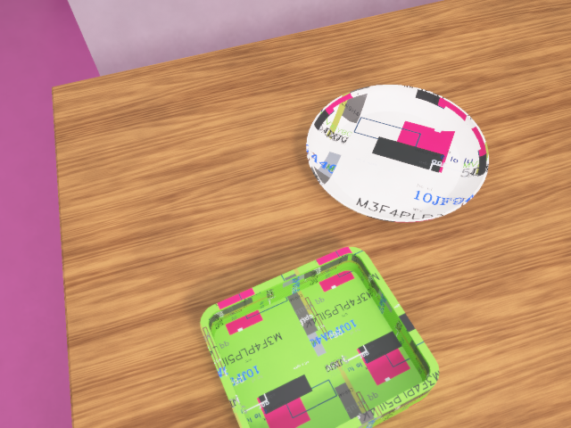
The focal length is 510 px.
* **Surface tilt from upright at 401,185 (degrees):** 90
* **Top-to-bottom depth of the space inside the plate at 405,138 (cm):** 1.4
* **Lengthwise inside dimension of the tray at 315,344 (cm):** 10.4
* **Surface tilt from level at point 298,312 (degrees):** 0
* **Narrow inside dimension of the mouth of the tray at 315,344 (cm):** 9.0
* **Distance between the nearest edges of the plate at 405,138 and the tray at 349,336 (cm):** 3.3
